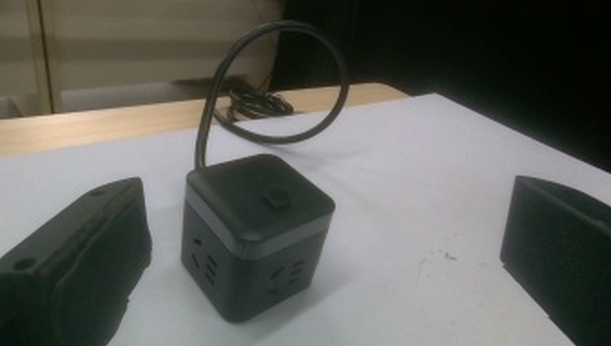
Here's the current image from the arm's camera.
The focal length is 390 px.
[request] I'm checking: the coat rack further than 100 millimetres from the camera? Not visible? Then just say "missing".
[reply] missing
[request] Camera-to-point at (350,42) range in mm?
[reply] Approx. 1329 millimetres.
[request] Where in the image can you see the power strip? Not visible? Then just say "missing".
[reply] (258,230)
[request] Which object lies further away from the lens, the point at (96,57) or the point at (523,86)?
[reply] The point at (96,57).
